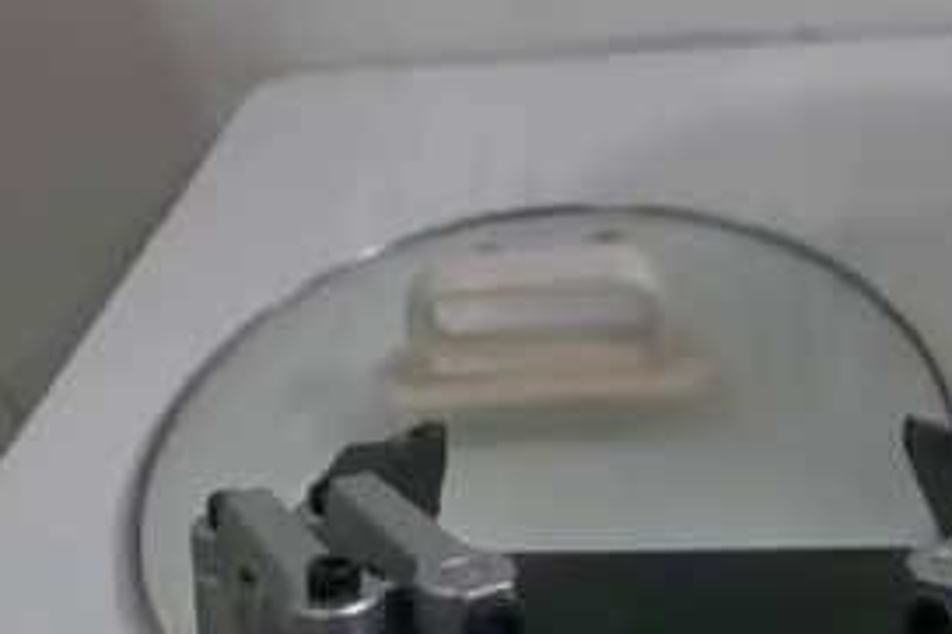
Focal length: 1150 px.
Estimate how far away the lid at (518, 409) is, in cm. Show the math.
Real span ≈ 28.6 cm
Edges: (142, 474), (922, 341)
Apparent span = √((922 − 142)² + (474 − 341)²) = 791 px
Depth = focal length × real span ÷ apparent span = 1150 × 28.6 ÷ 791 = 41.6 cm
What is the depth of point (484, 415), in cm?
41.5
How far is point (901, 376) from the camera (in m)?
0.415
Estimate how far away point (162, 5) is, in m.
0.697
